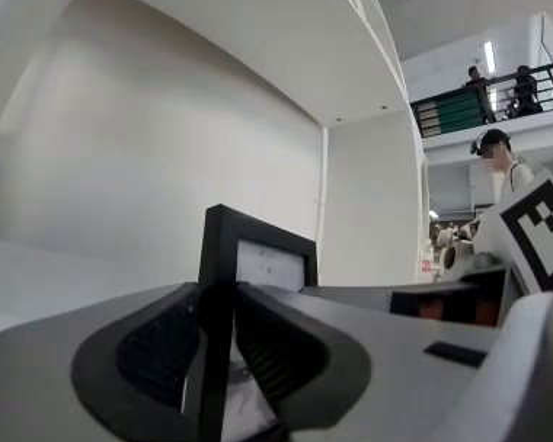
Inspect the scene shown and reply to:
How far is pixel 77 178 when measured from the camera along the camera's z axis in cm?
22.6

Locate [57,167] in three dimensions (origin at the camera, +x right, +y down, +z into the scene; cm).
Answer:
(-30.2, -6.3, 20.2)

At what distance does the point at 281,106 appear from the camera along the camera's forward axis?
55.0 cm

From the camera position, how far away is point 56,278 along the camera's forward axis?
172 millimetres

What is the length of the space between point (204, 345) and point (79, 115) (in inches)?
13.89

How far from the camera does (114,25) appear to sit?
0.225m

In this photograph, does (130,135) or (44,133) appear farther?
(130,135)

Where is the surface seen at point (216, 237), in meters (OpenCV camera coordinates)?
(-0.033, 0.010, 0.119)

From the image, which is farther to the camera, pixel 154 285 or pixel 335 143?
pixel 335 143

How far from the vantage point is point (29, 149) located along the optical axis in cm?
16.7

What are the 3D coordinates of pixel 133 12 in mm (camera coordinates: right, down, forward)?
(-256, -410, 245)

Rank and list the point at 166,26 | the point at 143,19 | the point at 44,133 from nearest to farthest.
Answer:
1. the point at 44,133
2. the point at 143,19
3. the point at 166,26

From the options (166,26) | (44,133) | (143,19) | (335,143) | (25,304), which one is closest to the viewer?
(25,304)

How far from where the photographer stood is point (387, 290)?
0.124 metres

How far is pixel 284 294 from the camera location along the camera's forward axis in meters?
0.110

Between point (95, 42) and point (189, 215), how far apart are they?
36.4 cm

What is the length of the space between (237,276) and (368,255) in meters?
0.484

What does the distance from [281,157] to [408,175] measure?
1.005ft

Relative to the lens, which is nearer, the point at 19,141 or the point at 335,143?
the point at 19,141

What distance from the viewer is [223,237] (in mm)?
120

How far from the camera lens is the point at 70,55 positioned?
0.183 meters

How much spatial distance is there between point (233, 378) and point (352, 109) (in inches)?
24.65

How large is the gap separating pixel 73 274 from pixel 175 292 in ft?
0.689
